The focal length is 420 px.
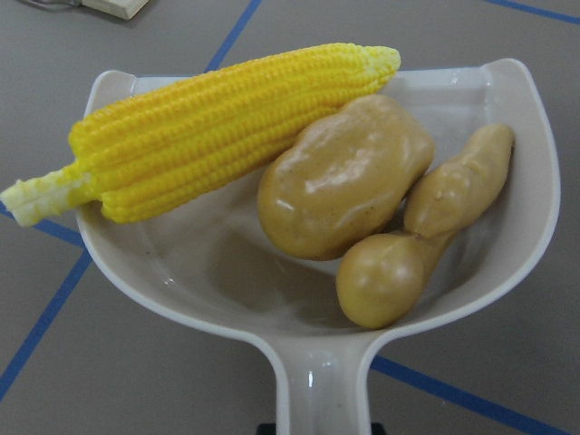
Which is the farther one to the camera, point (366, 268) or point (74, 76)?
point (74, 76)

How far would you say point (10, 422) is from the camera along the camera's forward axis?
272 millimetres

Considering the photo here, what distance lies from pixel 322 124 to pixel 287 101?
0.020m

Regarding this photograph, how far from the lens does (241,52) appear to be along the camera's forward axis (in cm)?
41.3

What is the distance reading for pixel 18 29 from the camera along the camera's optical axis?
0.432m

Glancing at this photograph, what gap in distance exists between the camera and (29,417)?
27.3 centimetres

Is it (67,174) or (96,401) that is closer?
(67,174)

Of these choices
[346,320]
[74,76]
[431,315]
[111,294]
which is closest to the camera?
[431,315]

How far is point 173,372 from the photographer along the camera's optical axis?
0.284 meters

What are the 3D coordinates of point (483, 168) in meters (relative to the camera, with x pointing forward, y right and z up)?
(0.187, 0.085, 0.023)

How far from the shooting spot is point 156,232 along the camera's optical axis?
0.209 m

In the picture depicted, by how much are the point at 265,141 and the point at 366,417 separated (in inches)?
4.76

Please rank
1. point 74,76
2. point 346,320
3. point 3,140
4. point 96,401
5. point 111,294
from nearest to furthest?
point 346,320
point 96,401
point 111,294
point 3,140
point 74,76

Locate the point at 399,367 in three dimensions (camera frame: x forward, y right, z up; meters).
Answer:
(0.284, 0.073, -0.099)

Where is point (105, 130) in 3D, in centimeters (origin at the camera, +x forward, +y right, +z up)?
(17.1, -7.5, 3.6)

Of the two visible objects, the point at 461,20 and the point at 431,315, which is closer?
the point at 431,315

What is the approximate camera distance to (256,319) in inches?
7.81

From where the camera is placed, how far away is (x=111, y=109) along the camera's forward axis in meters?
0.176

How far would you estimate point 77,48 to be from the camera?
41.8 cm

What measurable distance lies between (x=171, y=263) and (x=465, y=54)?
355 mm

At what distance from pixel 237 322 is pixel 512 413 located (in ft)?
0.661

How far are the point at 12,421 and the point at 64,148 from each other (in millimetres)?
216
